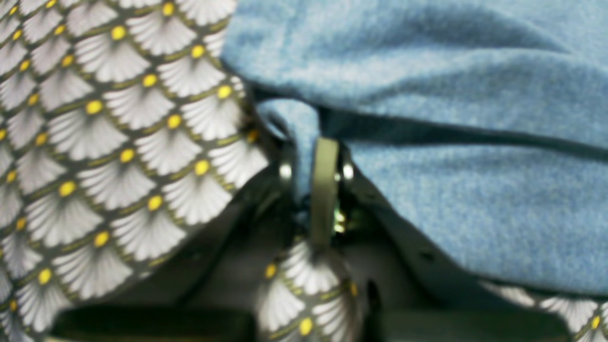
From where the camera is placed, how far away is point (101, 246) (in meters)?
0.117

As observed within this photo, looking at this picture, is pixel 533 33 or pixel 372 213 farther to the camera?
pixel 533 33

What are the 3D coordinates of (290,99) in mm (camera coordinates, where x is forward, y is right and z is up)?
(107, -8, 30)

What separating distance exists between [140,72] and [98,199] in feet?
0.215

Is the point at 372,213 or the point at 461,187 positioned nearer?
the point at 372,213

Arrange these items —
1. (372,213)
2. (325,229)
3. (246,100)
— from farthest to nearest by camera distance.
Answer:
(246,100) → (325,229) → (372,213)

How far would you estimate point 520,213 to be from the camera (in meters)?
0.102

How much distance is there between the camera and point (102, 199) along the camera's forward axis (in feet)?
0.396

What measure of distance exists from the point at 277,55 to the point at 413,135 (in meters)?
0.068

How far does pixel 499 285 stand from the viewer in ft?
0.338

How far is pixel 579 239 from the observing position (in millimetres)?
98

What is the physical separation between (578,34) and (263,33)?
143 mm

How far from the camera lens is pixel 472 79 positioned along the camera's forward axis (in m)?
0.103

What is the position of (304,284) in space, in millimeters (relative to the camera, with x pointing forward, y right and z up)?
(113, -2, -48)

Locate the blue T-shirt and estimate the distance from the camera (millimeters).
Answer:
(451, 189), 106 millimeters

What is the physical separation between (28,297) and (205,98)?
0.401ft

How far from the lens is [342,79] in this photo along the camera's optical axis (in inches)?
4.15

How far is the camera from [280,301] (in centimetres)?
11.2
